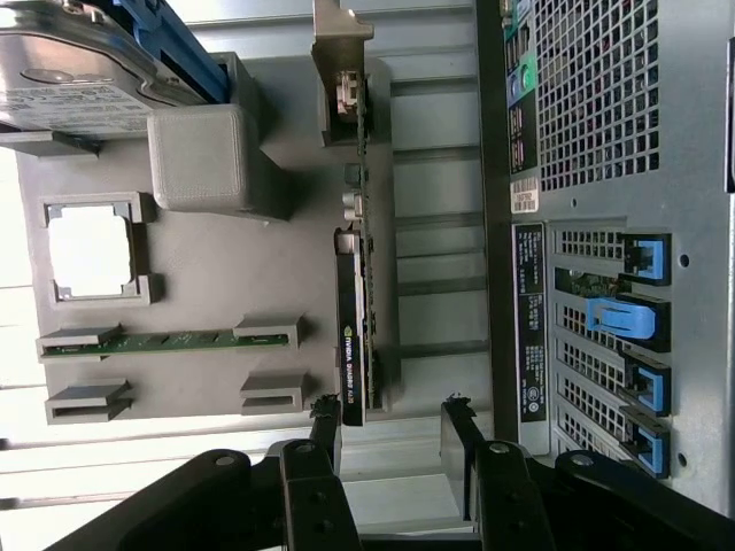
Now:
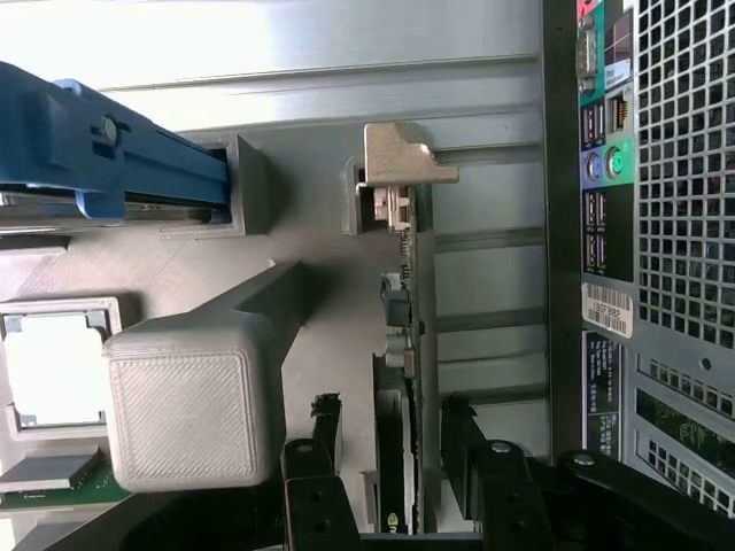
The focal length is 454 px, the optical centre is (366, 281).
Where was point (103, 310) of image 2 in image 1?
[127, 202]
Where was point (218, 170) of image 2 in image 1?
[221, 76]
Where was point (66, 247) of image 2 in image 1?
[97, 155]
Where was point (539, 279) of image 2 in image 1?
[479, 187]
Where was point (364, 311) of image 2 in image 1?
[333, 208]
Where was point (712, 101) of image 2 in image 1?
[569, 10]
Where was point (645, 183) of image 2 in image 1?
[541, 84]
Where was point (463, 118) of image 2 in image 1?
[416, 56]
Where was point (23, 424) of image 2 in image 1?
[60, 296]
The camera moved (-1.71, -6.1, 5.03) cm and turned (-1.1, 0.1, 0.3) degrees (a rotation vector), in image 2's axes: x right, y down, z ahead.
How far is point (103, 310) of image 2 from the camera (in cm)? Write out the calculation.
Match in image 1: (127, 202)
Lens distortion: small
Corrected for the turn = (127, 202) rotated by (1.1, -0.1, -0.3) degrees = (125, 194)
Parallax in y = 194 - 310 = -116 px
Pixels from centre = 194 - 281 = -87 px
Depth = (focal length * move down - pixels from centre * move ahead) / parallax = (454 * (-6.1) - (-87) * 5.03) / (-116) = (-2769.4 - (-437.61)) / (-116) = -2331.79 / (-116) = 20.1 cm
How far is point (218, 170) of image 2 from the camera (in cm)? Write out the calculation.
Match in image 1: (221, 76)
Lens distortion: small
Corrected for the turn = (221, 76) rotated by (1.1, -0.1, -0.3) degrees = (218, 66)
Parallax in y = 66 - 170 = -104 px
Pixels from centre = 66 - 281 = -215 px
Depth = (focal length * move down - pixels from centre * move ahead) / parallax = (454 * (-6.1) - (-215) * 5.03) / (-104) = (-2769.4 - (-1081.45)) / (-104) = -1687.95 / (-104) = 16.2 cm
